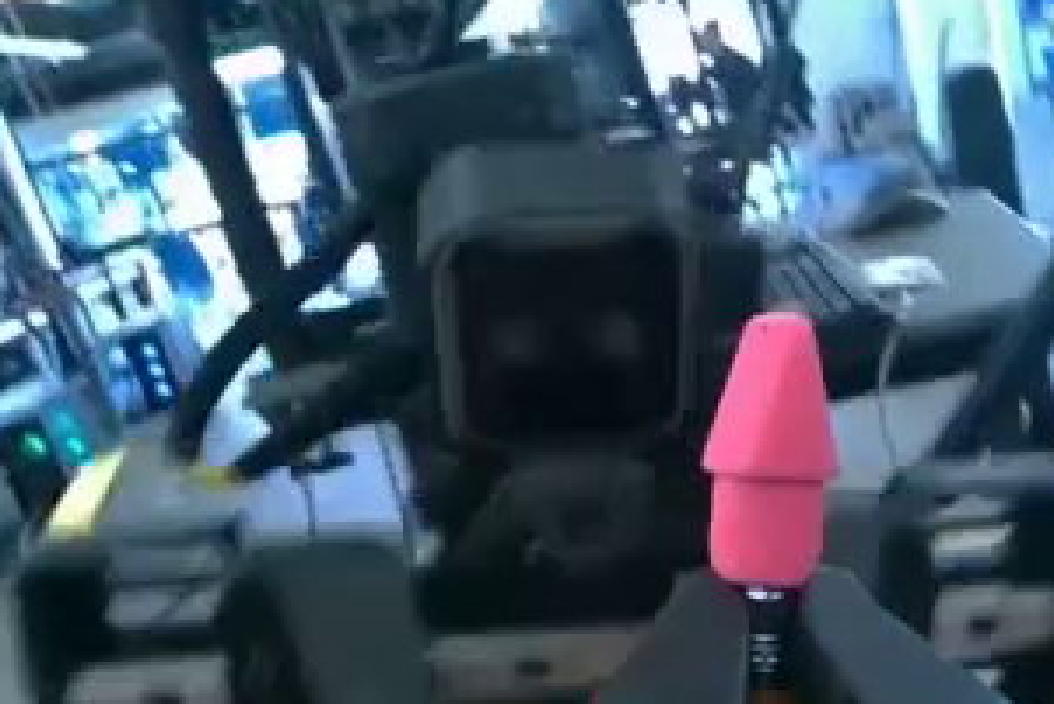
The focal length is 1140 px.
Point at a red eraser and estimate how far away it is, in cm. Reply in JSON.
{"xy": [768, 460], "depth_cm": 10.2}
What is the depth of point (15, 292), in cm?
457.9
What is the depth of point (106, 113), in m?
4.722
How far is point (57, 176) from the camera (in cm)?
466.6
